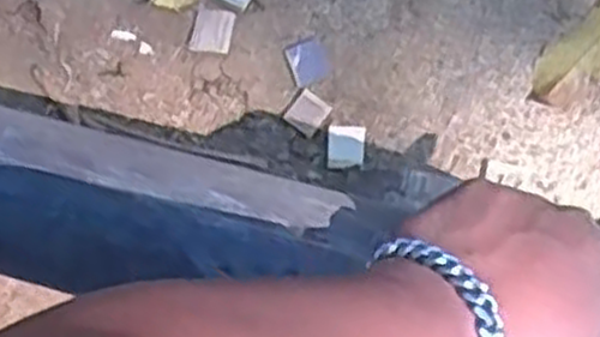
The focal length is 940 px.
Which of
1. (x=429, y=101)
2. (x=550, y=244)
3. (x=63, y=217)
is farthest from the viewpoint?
(x=429, y=101)

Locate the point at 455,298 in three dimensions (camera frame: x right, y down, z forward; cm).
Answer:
(6.1, 5.1, 37.8)

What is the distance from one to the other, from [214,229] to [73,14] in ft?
0.920

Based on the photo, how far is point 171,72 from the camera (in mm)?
657

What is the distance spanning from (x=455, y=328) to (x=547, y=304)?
49 millimetres

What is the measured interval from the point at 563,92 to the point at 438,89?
0.279 feet

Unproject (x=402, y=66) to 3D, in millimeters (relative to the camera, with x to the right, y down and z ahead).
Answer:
(72, -72, 664)

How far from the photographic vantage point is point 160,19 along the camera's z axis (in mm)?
660

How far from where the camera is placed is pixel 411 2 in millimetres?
676

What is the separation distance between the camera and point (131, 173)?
458 mm

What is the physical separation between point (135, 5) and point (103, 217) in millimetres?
249

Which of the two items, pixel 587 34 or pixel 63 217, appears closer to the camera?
pixel 63 217

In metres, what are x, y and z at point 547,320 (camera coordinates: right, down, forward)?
(0.100, 0.062, 0.389)

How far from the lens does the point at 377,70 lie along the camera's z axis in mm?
665

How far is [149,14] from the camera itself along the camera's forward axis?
2.168ft

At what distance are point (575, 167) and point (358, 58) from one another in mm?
167

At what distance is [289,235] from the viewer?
447mm

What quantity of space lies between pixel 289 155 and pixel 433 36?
0.442 feet

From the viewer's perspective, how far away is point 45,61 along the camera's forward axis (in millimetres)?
654

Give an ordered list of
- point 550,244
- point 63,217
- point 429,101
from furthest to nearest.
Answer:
point 429,101 > point 63,217 > point 550,244

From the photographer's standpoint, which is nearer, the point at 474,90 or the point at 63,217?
the point at 63,217

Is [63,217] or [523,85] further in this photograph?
[523,85]

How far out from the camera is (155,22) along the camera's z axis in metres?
0.660
